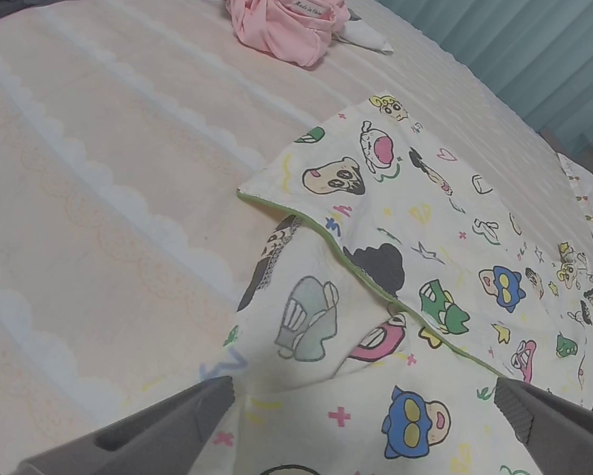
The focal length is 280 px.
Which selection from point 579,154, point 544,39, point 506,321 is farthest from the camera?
point 579,154

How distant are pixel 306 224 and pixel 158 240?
7.9 centimetres

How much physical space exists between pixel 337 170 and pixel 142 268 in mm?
140

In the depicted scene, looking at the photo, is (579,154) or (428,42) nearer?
(428,42)

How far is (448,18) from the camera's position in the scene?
3.087 ft

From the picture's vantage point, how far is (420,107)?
360mm

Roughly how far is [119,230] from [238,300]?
7.1cm

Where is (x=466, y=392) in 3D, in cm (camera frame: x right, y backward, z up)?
(10.6, -14.0, -10.3)

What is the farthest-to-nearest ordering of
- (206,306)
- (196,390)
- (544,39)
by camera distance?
(544,39), (206,306), (196,390)

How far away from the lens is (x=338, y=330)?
0.14m

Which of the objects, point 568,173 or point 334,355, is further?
point 568,173

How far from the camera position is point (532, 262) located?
0.25 meters

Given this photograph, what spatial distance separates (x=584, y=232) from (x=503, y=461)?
692 mm

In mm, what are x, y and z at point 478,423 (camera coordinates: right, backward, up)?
(114, -132, -125)

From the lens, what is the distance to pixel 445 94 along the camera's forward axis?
471 millimetres

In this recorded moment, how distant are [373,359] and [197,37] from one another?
1.092 ft

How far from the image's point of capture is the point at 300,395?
0.11 meters

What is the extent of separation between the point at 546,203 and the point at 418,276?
19.05 inches

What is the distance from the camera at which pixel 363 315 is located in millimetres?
146

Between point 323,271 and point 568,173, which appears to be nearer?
point 323,271

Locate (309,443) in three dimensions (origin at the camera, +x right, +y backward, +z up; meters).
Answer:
(0.001, -0.095, -0.082)

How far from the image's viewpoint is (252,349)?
0.11 meters

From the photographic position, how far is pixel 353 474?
100 millimetres
